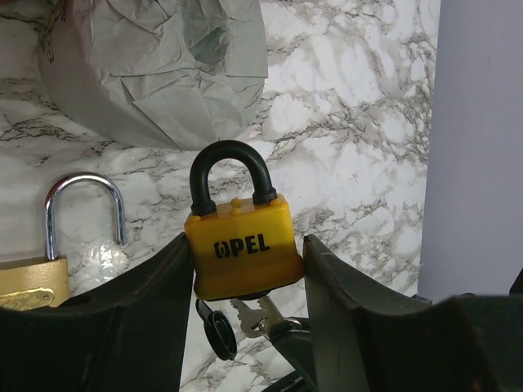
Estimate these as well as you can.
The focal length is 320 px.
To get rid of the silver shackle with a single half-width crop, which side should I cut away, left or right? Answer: left
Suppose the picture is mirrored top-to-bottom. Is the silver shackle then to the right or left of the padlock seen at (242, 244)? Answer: left
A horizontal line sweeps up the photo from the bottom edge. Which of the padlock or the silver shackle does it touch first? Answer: the padlock
